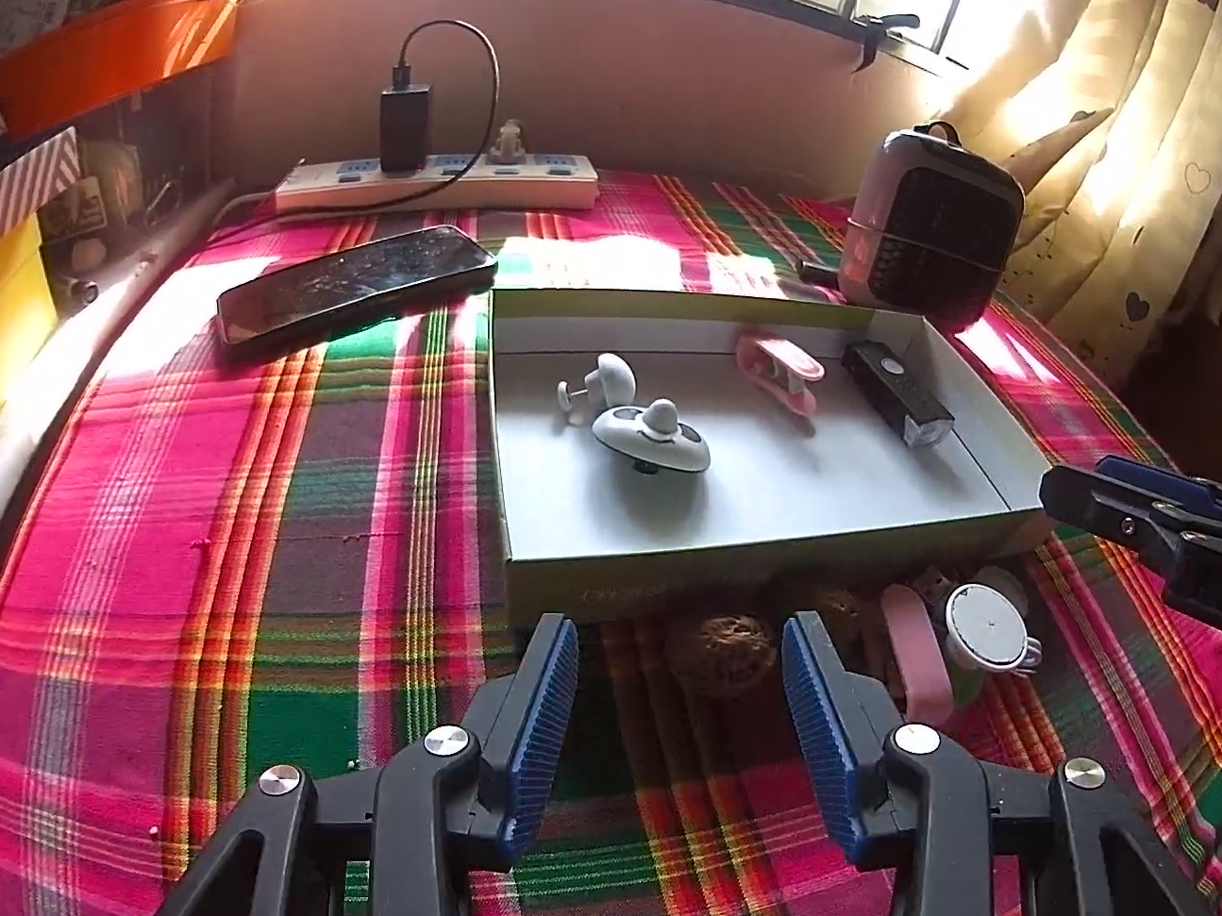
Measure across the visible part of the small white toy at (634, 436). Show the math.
Real size ≈ 3.9 cm
Edge pixels: (595, 437), (700, 435)
Size in pixels = √((700 - 595)² + (437 - 435)²) = 105 px
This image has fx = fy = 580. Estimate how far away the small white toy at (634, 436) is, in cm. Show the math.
Distance = focal length · real size / size in pixels = 580 · 3.9 / 105 = 21.5 cm
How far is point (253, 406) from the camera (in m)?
0.21
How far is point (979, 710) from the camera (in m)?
0.18
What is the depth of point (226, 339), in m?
0.22
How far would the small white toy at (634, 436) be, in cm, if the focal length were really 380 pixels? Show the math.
Distance = focal length · real size / size in pixels = 380 · 3.9 / 105 = 14.1 cm
